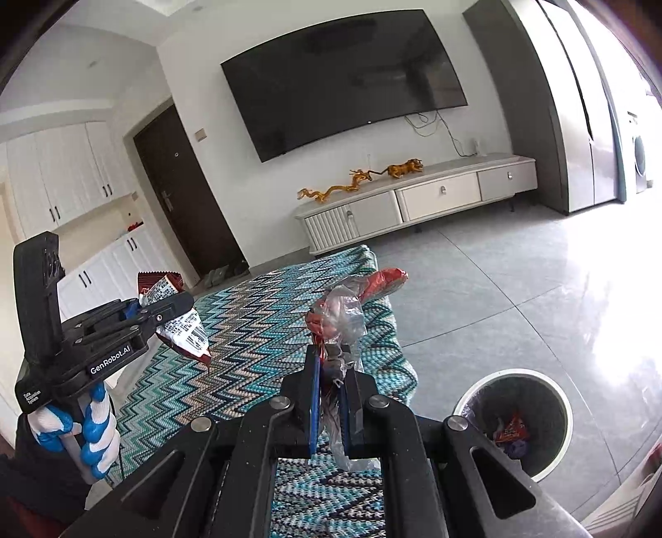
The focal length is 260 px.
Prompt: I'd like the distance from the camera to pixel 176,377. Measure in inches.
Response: Maybe 16.8 inches.

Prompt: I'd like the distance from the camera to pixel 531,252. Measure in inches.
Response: Maybe 40.7 inches.

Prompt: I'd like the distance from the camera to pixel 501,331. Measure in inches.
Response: Maybe 30.2 inches.

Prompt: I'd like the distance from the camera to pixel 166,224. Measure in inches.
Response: Maybe 94.6 inches.

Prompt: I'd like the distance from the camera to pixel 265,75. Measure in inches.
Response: Maybe 48.3 inches.

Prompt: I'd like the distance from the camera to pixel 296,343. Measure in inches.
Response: Maybe 15.5 inches.

